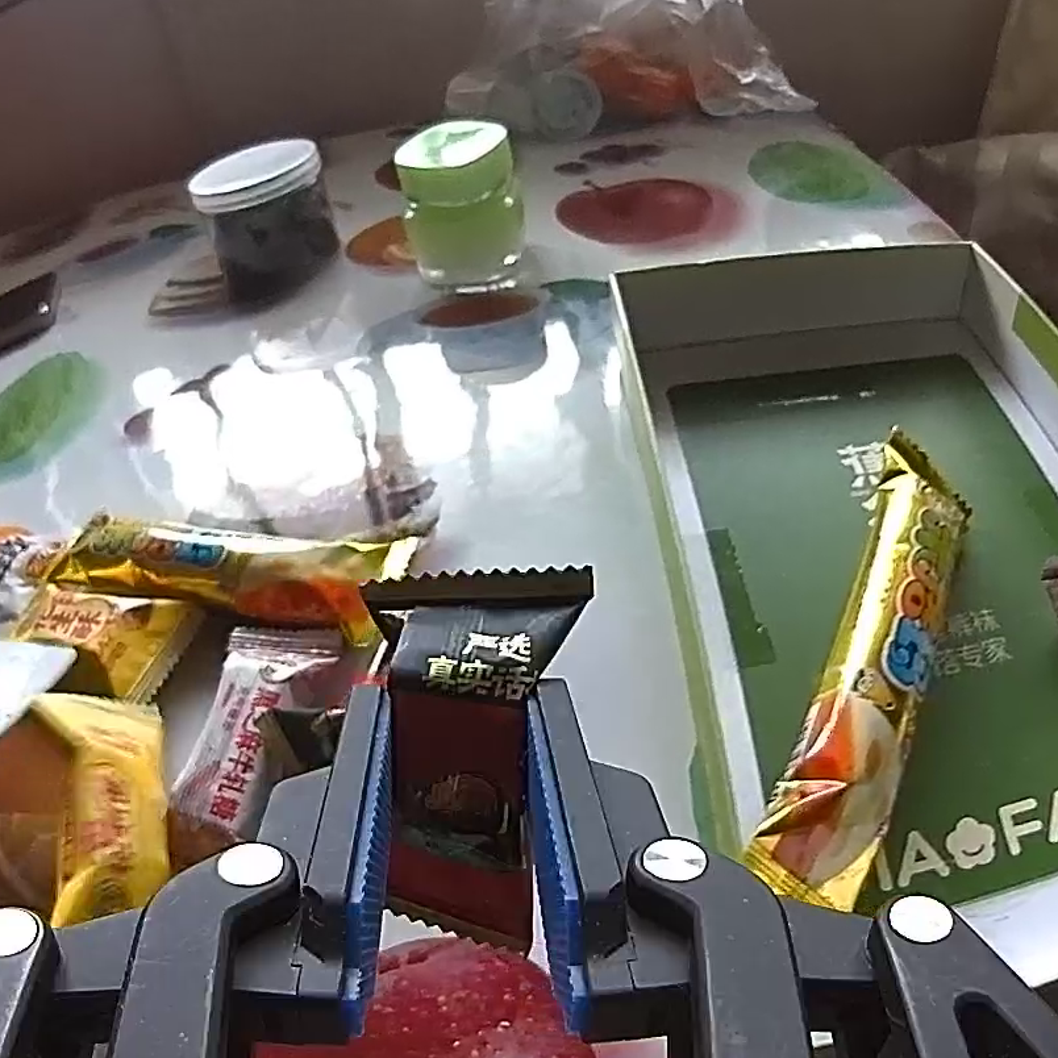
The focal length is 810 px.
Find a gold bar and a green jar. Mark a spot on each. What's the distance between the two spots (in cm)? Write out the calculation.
Gold bar: pixel (874, 654), depth ≈ 15.9 cm
Green jar: pixel (459, 207), depth ≈ 33.8 cm
Offset in the image plane ≈ 18.4 cm
Depth offset = 33.8 - 15.9 = 17.9 cm
Total distance = sqrt(offset in the image plane^2 + depth offset^2) = sqrt(18.4^2 + 17.9^2) = 25.7 cm
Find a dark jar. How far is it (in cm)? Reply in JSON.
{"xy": [269, 220], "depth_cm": 38.5}
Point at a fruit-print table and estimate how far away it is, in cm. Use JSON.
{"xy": [295, 417], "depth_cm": 31.4}
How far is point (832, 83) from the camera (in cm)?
56.0
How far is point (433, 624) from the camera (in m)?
0.12
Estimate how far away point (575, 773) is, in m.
0.10
